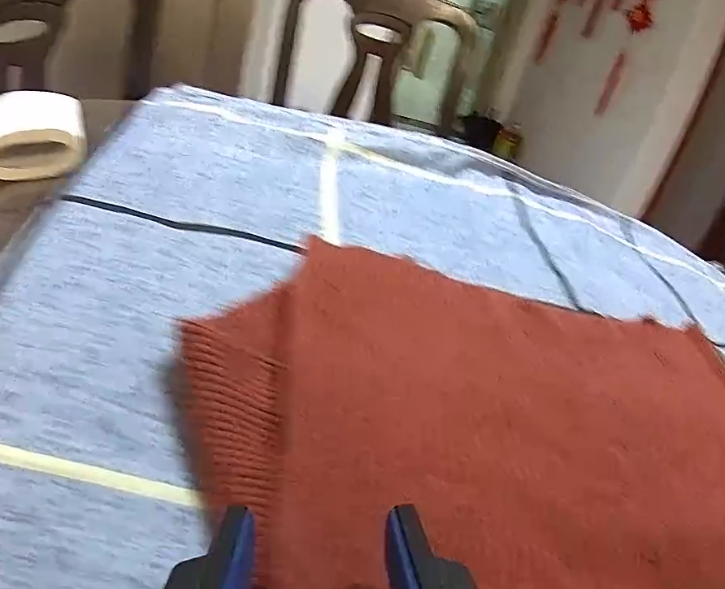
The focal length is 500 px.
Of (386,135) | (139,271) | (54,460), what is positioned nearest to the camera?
(54,460)

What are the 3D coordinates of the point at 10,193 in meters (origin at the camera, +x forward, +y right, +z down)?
(0.281, -0.239, -0.082)

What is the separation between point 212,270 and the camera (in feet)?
0.78

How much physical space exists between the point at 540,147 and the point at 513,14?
1.07 meters

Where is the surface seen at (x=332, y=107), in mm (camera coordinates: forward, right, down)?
(1011, -55, -399)

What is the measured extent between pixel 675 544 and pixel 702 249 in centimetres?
324.6

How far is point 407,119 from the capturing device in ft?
11.68

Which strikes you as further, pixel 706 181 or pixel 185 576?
pixel 706 181

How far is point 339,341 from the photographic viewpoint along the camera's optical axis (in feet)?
0.65

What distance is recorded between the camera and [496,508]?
0.512ft

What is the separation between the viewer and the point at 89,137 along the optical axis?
0.37 m

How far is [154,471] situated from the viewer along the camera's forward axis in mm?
145

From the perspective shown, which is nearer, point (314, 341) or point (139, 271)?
point (314, 341)

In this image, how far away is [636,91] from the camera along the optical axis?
209.8 cm

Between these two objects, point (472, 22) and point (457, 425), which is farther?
point (472, 22)

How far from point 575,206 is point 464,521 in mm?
415

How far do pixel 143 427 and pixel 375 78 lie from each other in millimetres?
986

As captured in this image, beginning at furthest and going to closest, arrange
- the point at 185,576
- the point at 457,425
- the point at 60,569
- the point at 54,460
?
the point at 457,425 → the point at 54,460 → the point at 60,569 → the point at 185,576

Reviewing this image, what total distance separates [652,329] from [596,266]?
0.274 feet

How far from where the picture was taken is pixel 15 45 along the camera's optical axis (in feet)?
1.62

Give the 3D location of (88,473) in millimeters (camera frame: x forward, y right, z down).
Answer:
(136, -88, 55)

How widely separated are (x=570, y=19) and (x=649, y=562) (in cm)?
332.9

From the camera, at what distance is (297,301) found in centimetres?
21.1
